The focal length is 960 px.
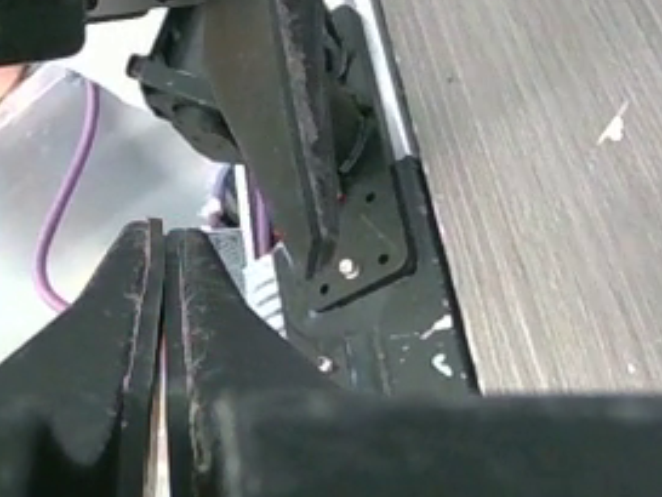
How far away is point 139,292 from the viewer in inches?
4.27

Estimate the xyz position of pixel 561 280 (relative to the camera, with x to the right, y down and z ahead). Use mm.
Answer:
(103, 13, 459)

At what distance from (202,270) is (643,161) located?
0.372 meters

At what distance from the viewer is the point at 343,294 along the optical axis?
1.735ft

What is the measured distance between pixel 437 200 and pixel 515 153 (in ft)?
0.156

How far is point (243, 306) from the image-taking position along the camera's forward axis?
0.107 meters

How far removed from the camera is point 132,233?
134 mm

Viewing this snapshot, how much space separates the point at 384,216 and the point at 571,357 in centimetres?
12.8

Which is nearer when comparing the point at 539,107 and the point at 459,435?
the point at 459,435

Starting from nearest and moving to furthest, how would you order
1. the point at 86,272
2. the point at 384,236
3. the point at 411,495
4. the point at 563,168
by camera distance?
1. the point at 411,495
2. the point at 563,168
3. the point at 384,236
4. the point at 86,272

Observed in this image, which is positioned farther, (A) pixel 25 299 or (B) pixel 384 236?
(A) pixel 25 299

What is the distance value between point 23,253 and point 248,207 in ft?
0.870

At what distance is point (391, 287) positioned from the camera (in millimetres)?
517

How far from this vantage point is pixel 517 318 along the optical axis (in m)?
0.466

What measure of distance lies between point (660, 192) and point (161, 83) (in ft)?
0.758

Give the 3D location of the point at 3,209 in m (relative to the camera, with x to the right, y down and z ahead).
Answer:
(-0.295, -0.033, 0.833)

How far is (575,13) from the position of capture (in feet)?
1.652

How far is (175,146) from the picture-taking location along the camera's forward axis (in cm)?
68.9

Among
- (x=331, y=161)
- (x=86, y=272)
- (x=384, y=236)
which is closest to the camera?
(x=331, y=161)

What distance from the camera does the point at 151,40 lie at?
1.549 ft

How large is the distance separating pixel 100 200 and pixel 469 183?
333 mm

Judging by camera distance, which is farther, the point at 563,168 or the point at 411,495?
the point at 563,168

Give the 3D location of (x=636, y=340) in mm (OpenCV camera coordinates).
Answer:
(125, 37, 428)
